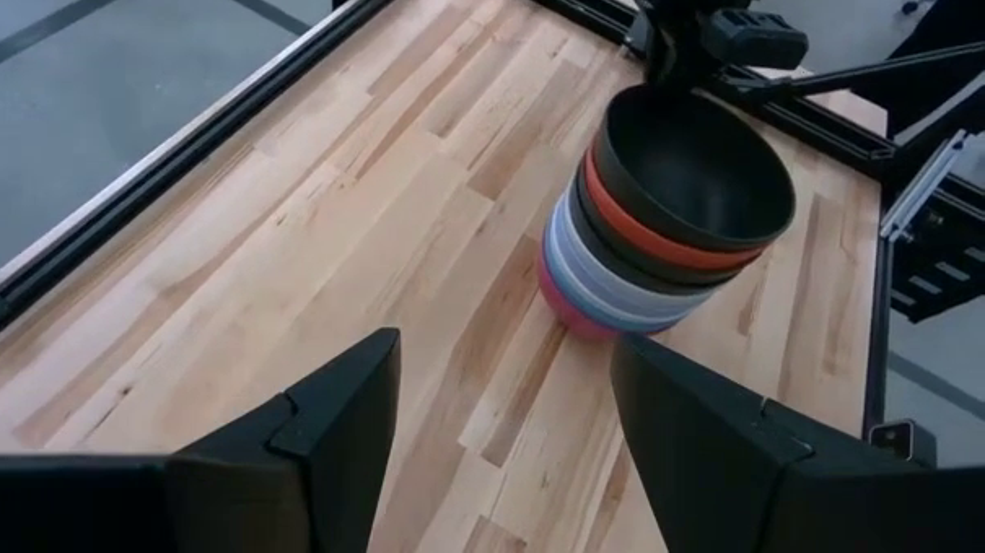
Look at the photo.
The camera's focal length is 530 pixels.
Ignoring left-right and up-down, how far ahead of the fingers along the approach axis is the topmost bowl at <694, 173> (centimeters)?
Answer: The topmost bowl at <694, 173>: 33 centimeters.
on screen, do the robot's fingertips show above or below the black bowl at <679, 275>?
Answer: In the image, the robot's fingertips are below the black bowl at <679, 275>.
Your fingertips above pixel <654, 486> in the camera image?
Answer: Yes.
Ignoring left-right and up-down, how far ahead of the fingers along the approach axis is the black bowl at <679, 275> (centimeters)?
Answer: The black bowl at <679, 275>: 26 centimeters.
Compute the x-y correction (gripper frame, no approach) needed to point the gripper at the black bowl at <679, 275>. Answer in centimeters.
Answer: You'd move 14 centimeters right and 8 centimeters down.
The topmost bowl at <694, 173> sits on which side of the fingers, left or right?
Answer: Right, I think.
